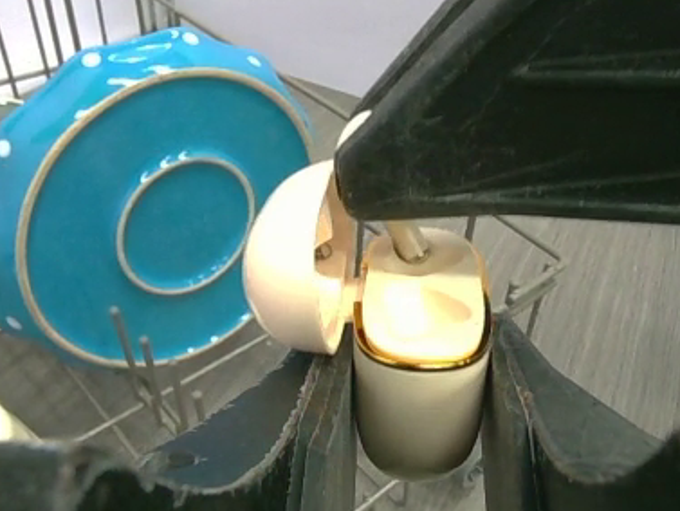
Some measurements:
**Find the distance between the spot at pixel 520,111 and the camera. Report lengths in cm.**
11.0 centimetres

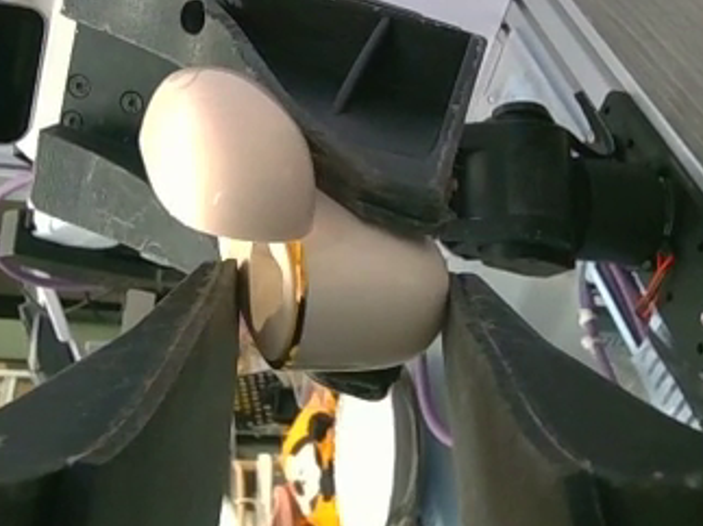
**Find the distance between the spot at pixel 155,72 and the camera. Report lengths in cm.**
21.3 centimetres

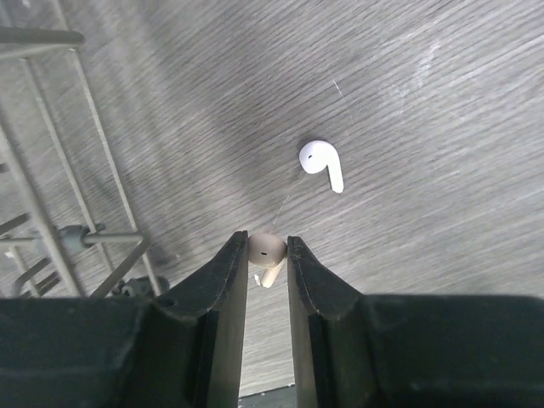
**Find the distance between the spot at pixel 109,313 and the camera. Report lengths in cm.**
3.6 centimetres

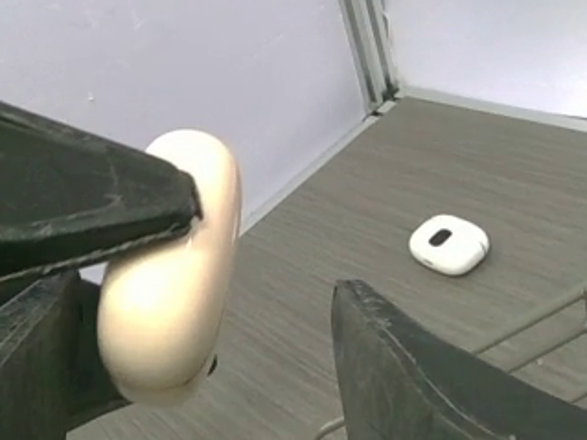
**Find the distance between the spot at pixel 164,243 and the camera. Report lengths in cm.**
12.4 centimetres

